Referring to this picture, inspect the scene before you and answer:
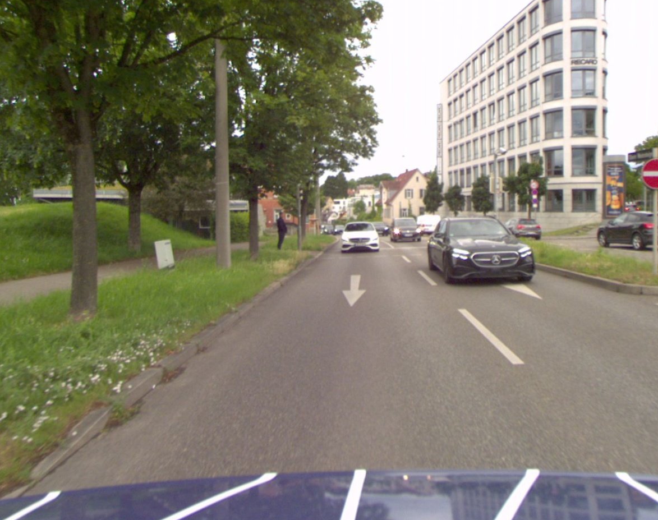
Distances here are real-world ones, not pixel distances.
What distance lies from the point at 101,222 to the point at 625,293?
71.6ft

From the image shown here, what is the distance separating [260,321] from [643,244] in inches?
627

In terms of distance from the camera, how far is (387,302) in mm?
10045

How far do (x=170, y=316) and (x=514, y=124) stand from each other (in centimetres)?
5059

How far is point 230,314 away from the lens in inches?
328

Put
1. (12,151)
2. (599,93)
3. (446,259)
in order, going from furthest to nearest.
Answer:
(599,93) > (12,151) > (446,259)

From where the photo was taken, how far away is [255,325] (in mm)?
8262

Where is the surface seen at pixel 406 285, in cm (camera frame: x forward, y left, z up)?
(1258, -196, -59)

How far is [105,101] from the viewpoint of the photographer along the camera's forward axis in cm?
657

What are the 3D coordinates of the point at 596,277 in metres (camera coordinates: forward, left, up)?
(10.67, -5.77, -0.37)

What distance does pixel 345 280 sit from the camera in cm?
1369

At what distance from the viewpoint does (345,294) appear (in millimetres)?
11262

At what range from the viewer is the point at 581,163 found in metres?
52.2

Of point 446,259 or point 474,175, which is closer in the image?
point 446,259

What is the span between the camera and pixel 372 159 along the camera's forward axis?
1224 inches

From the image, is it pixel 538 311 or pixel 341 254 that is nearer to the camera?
pixel 538 311

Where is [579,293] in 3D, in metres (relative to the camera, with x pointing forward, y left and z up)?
(9.98, -5.05, -0.66)

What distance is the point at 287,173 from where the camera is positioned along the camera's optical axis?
56.8 feet

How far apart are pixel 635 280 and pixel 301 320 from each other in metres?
6.65

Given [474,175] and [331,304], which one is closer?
[331,304]

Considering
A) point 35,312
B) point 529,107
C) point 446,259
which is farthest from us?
point 529,107

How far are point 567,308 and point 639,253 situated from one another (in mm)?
12851

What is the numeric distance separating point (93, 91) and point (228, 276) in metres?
5.60
